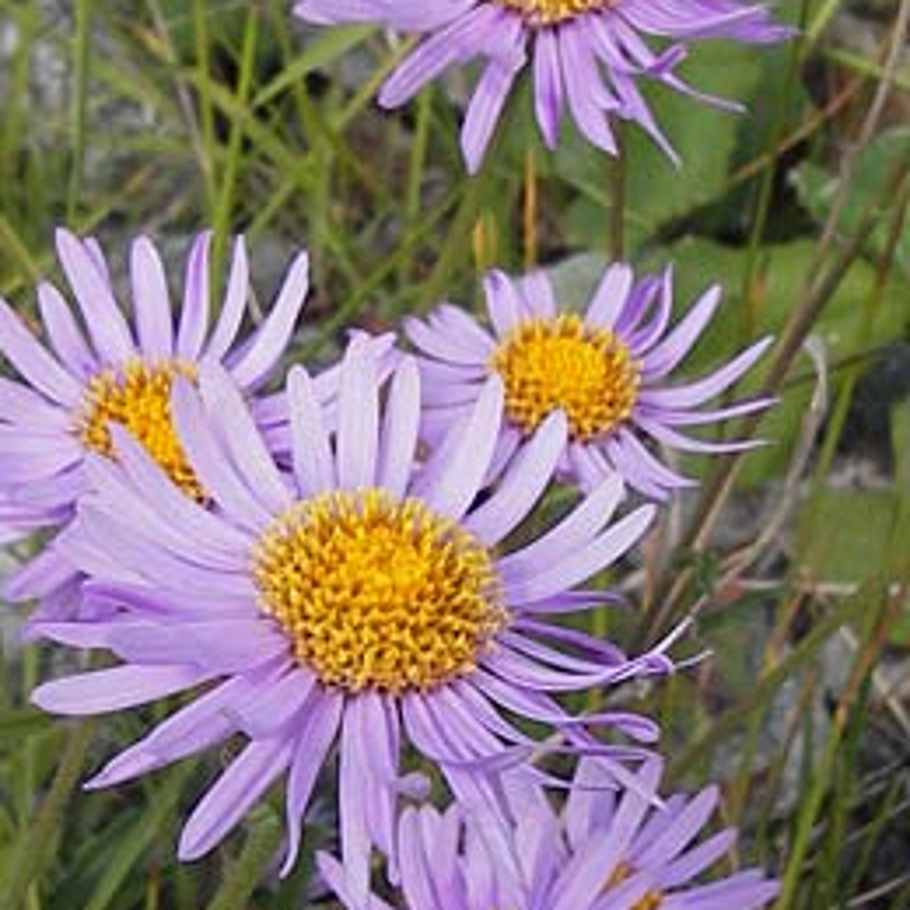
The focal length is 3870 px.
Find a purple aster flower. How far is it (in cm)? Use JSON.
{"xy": [344, 603], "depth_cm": 22.8}
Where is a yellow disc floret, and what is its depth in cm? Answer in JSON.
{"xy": [379, 593], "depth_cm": 22.8}
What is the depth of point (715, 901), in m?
0.260
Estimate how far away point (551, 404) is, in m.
0.271
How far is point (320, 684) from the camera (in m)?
0.225
